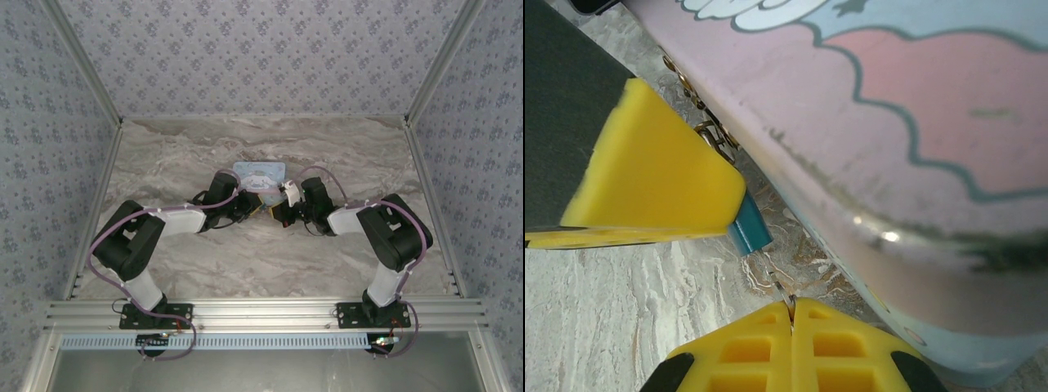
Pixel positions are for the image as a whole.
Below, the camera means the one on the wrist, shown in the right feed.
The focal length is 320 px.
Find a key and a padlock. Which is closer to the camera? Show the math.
Key: pixel (780, 287), depth ≈ 14.1 cm
Padlock: pixel (750, 230), depth ≈ 8.7 cm
Comparison: 8.7 < 14.1
Answer: padlock
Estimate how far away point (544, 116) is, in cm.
6.0
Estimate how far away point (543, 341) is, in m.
0.199
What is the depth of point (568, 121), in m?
0.062
